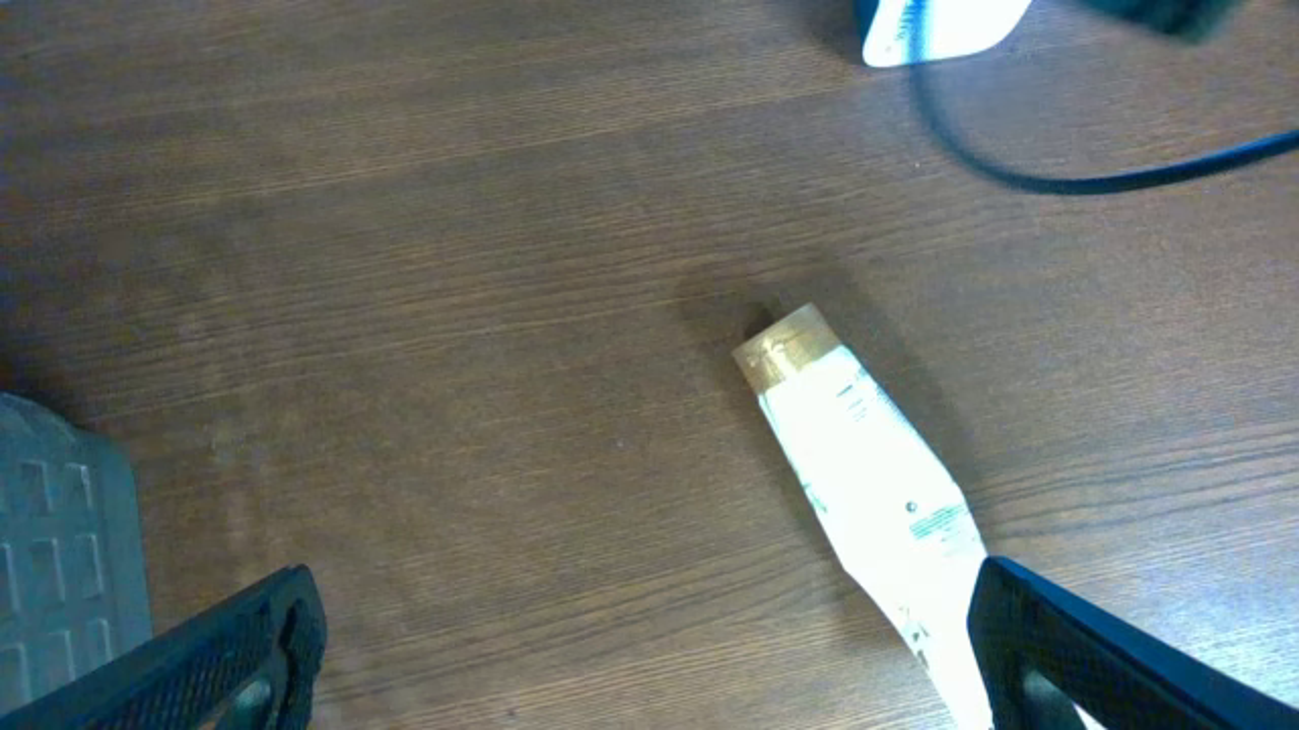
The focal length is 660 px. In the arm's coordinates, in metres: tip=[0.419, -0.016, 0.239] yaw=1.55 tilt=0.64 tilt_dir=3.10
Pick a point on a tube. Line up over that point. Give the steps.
Tube: at (881, 489)
Going straight down, the gripper lands at: (643, 522)
Gap right in the image ≈ 0.112 m
Gap up in the image ≈ 0.017 m
Image right, in the arm's axes = (cos(yaw), sin(yaw)) = (cos(1.55), sin(1.55)) = (0.021, 1.000)
Image up, in the arm's axes = (-sin(yaw), cos(yaw)) = (-1.000, 0.021)
Move = gap right × image right + gap up × image up = 0.112 × (0.021, 1.000) + 0.017 × (-1.000, 0.021) = (-0.015, 0.112) m
Goal = tip + move = (0.419, -0.016) + (-0.015, 0.112) = (0.404, 0.096) m
Distance to move = √((-0.015)² + 0.112²) = 0.113 m
Lined up before the move (within 0.02 m)? 0.113 ≥ 0.02, so no
